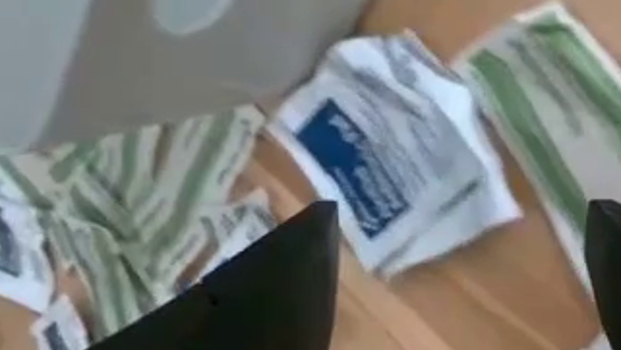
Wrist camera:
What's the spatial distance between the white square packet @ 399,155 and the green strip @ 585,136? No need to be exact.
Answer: 0.05 m.
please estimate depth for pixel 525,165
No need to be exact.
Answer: 0.14 m.
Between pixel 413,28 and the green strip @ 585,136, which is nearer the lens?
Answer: The green strip @ 585,136.
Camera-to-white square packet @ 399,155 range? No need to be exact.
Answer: 0.17 m.
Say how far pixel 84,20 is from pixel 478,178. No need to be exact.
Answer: 0.09 m.
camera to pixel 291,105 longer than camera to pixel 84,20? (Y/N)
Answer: Y.
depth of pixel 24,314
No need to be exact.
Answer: 0.33 m.
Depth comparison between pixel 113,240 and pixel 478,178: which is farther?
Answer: Pixel 113,240.
